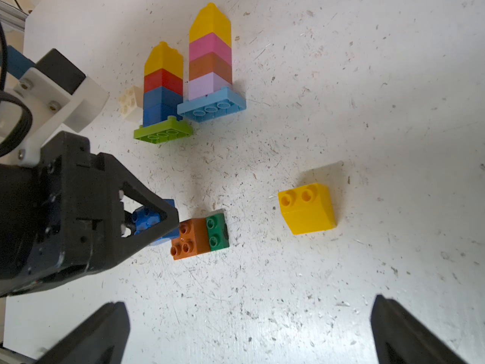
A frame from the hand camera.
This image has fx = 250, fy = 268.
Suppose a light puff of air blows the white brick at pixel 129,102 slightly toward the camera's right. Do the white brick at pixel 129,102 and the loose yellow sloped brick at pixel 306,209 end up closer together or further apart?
closer together
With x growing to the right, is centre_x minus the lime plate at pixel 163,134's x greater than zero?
yes
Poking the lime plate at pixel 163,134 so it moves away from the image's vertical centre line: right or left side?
right
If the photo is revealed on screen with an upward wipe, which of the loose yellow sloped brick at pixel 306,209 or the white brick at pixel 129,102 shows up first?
the loose yellow sloped brick
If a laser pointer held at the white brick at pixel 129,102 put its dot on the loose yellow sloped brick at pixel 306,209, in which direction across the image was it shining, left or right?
right
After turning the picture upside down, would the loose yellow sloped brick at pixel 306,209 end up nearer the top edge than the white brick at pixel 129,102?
yes
